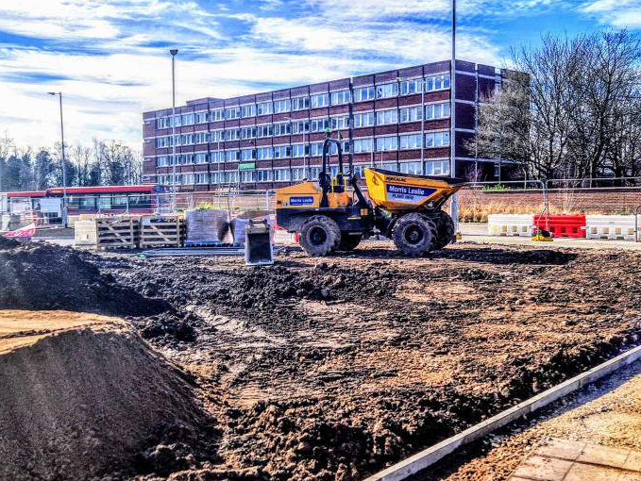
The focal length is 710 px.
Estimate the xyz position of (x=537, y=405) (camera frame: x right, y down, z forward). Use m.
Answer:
(1.84, 1.39, 6.00)

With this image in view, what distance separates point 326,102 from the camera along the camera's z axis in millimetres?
68149

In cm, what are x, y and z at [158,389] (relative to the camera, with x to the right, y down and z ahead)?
(-127, 117, 563)

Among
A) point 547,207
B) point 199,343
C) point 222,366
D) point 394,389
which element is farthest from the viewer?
point 547,207

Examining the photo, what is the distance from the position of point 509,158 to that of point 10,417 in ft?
146

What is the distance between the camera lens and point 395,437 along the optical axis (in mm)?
5142

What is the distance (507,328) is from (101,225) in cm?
1743

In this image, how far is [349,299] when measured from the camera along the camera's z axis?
12.2 meters

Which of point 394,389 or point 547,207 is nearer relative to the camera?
point 394,389

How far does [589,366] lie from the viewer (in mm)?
7394

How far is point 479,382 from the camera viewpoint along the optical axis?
6694 mm

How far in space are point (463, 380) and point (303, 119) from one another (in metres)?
64.7

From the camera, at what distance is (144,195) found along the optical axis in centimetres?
6225

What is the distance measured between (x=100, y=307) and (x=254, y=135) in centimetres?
6556

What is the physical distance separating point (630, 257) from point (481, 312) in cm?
810

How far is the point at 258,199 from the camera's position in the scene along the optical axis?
53966mm

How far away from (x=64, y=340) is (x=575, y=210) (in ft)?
108

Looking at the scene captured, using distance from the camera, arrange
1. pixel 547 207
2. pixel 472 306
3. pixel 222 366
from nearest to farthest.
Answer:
pixel 222 366, pixel 472 306, pixel 547 207

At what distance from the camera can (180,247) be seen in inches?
907

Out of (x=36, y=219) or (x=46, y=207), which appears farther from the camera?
(x=46, y=207)

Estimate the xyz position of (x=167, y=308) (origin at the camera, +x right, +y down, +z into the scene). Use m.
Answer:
(-2.44, 1.09, 11.45)

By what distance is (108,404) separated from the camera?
517 centimetres

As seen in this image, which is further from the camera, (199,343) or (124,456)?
(199,343)
